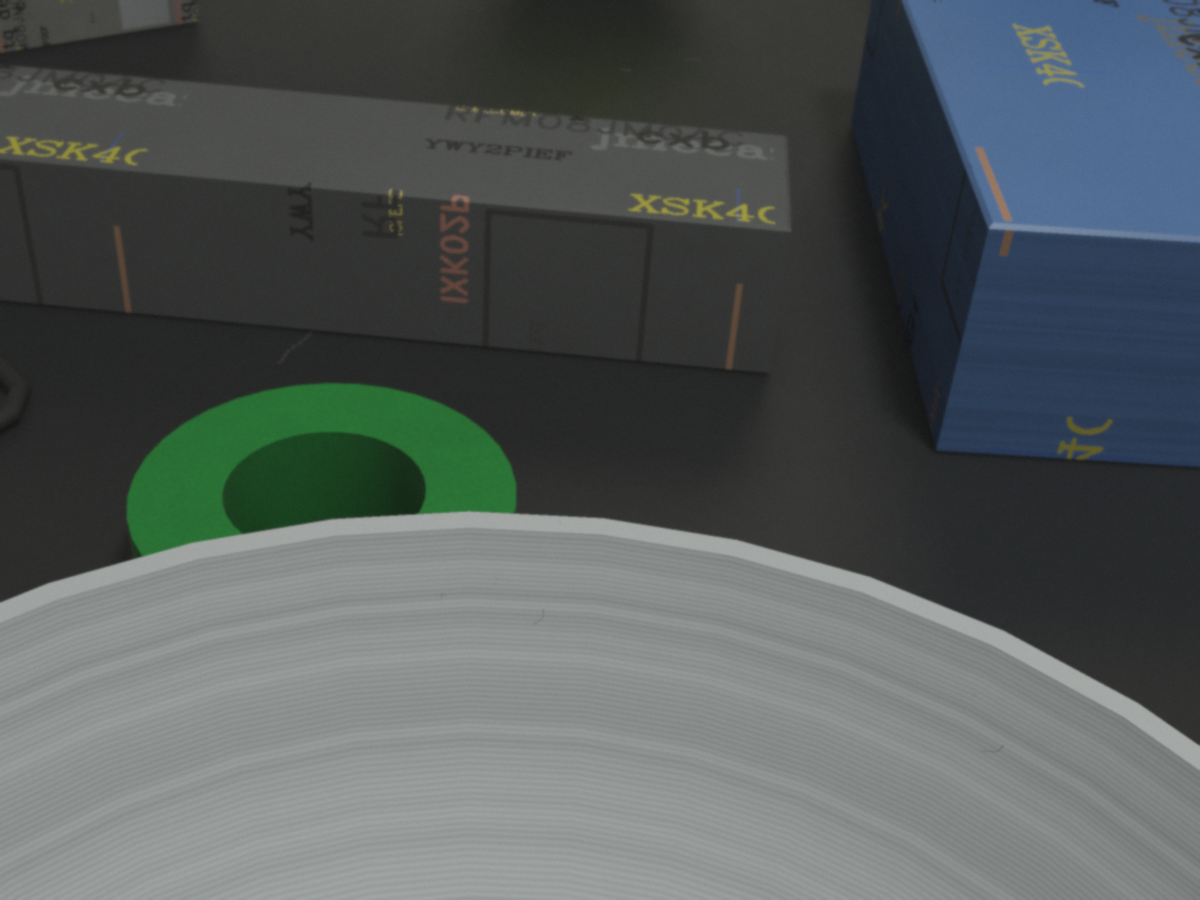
**Pixel 1030,722 is how far from pixel 572,598?
A) 3.1 in B) 2.2 in**
B

**Pixel 389,585 is how far from pixel 229,174?
A) 5.6 in B) 3.9 in**
A

**Pixel 13,620 is how far from pixel 46,16?
A) 11.9 in B) 20.2 in**
A

**How far is pixel 389,585 from where the picture was taken?
A) 12.2 in B) 7.2 in**
B

**Pixel 229,174 farther than pixel 13,620 by?
A) 10.3 in B) 5.2 in C) 2.6 in**
B

**How far is pixel 46,16 from me, looking through this camera?
A) 8.6 in B) 32.1 in C) 16.6 in D) 4.4 in**
C

**What's the distance from my viewpoint to pixel 749,681?
A) 7.3 in B) 4.6 in**
A

**How far from the camera would you say pixel 1030,722 is?
A) 6.7 in B) 11.8 in**
A

